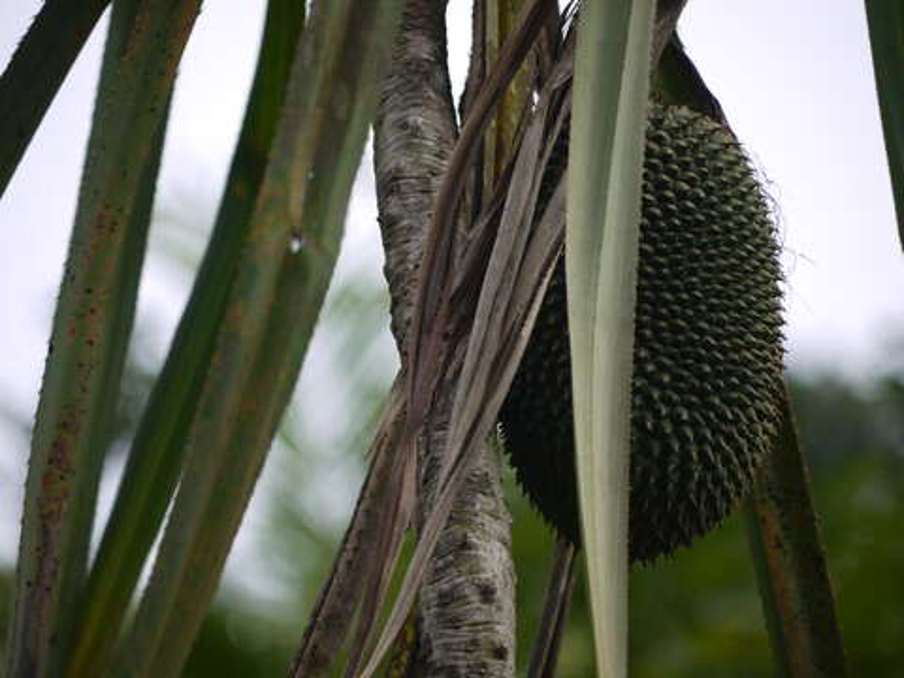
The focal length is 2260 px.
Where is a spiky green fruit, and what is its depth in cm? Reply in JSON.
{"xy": [671, 347], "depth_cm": 100.4}
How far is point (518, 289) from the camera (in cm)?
88.8
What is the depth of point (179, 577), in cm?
67.8
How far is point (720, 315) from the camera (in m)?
1.014
